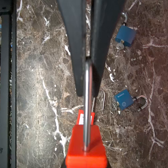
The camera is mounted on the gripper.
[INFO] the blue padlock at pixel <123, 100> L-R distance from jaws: Right 0.098 m
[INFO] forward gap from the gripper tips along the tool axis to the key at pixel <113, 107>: 0.175 m
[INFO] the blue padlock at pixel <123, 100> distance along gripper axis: 0.178 m
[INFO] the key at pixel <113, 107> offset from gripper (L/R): Right 0.074 m
